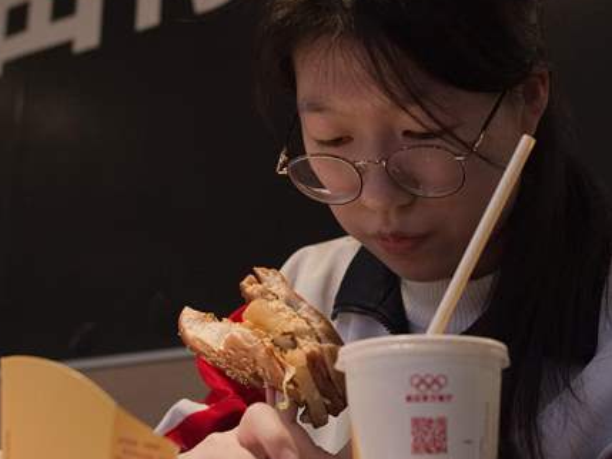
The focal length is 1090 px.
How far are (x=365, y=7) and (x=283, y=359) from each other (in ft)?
1.10

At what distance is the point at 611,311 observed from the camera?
920mm

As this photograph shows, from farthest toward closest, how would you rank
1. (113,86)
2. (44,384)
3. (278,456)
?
(113,86) > (278,456) > (44,384)

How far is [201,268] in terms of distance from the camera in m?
2.05

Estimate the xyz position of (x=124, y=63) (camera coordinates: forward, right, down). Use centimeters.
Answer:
(231, -39, -35)

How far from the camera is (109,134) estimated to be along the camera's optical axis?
7.54 feet

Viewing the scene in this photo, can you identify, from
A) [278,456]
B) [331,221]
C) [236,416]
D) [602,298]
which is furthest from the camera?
[331,221]

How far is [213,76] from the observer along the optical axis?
214 centimetres

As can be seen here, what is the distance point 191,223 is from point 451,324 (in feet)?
3.68

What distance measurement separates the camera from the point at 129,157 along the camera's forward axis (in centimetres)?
225

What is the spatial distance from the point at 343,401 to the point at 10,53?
202cm

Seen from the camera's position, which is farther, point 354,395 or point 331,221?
point 331,221

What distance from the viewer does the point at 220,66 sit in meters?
2.12

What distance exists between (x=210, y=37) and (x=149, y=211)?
0.37 metres

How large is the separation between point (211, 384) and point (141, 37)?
4.14 feet

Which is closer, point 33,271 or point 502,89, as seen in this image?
point 502,89

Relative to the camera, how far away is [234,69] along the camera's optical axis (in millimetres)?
2098

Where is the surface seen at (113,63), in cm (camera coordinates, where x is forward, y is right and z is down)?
(233, -41, -36)

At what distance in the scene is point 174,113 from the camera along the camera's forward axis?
2.19 m

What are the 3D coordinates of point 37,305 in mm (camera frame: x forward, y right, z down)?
(2312, -566, 160)

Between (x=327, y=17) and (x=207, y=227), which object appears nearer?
(x=327, y=17)

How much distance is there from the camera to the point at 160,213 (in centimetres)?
216

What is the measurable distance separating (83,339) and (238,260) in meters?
0.42
